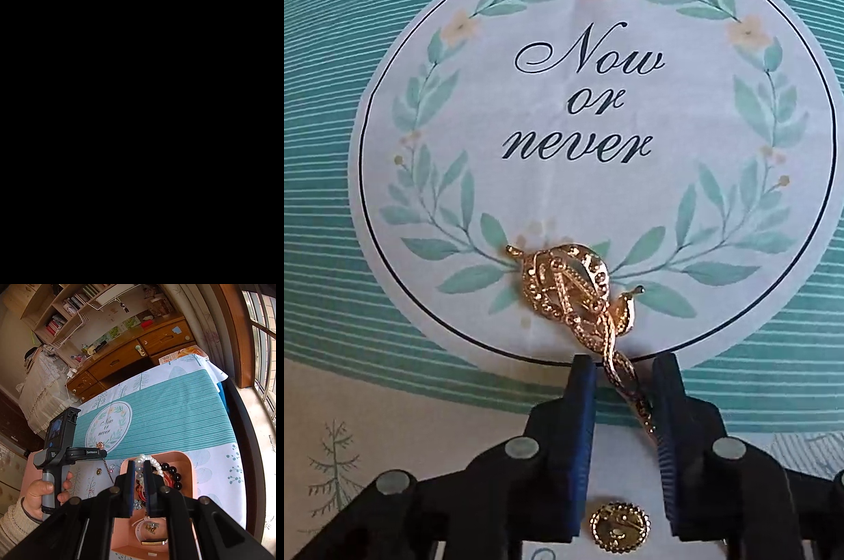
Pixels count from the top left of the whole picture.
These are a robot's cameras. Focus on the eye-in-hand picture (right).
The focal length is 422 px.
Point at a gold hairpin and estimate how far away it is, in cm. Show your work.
Pixel: (580, 296)
Edge pixels: (578, 342), (639, 286)
Span in the image = √((639 - 578)² + (342 - 286)²) = 83 px
Actual span ≈ 2.6 cm
Depth = focal length · actual span / span in the image = 422 · 2.6 / 83 = 13.2 cm
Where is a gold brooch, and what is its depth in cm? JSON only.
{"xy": [619, 530], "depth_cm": 11.7}
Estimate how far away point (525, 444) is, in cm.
8.0
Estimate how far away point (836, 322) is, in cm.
12.8
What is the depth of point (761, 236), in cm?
13.5
